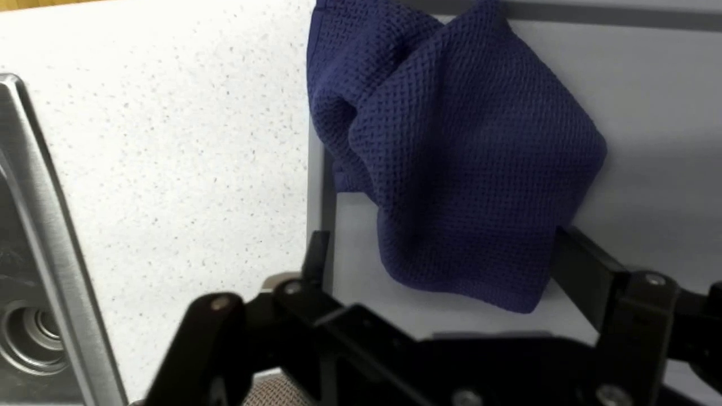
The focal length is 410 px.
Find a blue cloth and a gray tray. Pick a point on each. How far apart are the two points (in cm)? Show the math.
Blue cloth: pixel (459, 136), depth ≈ 26.6 cm
Gray tray: pixel (633, 57), depth ≈ 27.5 cm
Offset across the image ≈ 12.9 cm
Depth offset = 27.5 - 26.6 = 0.9 cm
Straight-line distance = √(offset across the image² + depth offset²) = √(12.9² + 0.9²) = 12.9 cm
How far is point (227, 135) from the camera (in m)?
0.316
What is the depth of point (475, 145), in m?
0.270
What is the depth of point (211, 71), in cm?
30.3
